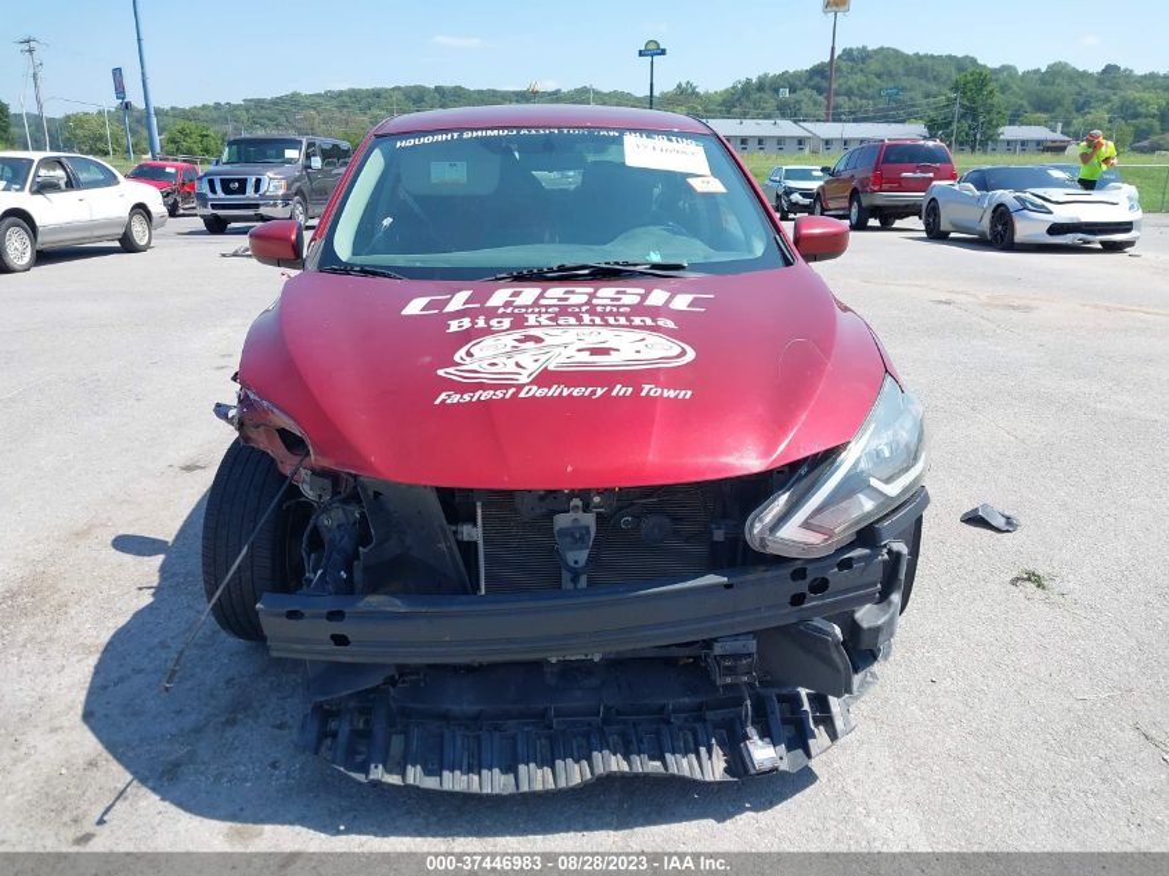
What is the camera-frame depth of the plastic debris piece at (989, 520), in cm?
415.2
